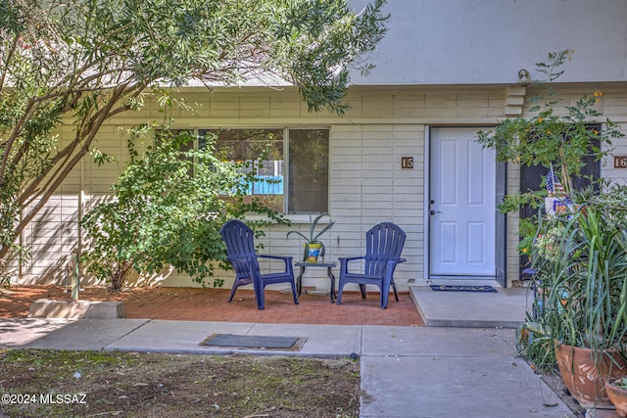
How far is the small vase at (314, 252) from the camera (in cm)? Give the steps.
Opposite edges: (314, 241), (314, 263)
Physical span ≈ 28.0 cm
Span in pixels = 263 - 241 = 22 px
Focal length ≈ 560 px
Depth = focal length × physical span / span in pixels = 560 × 28.0 / 22 = 712.7 cm
